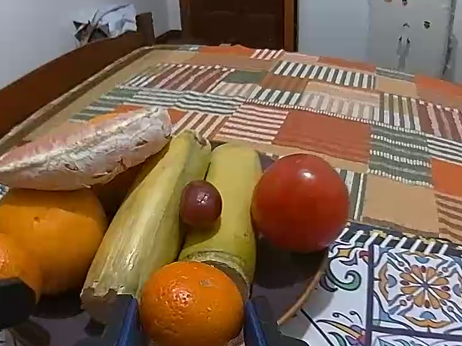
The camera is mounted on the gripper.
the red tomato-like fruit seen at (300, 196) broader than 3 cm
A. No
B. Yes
B
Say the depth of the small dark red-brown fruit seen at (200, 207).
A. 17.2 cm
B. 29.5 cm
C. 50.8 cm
A
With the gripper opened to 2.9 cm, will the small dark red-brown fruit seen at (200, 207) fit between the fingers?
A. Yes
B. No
A
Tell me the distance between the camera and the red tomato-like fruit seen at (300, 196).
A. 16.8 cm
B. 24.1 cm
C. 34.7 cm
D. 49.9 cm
A
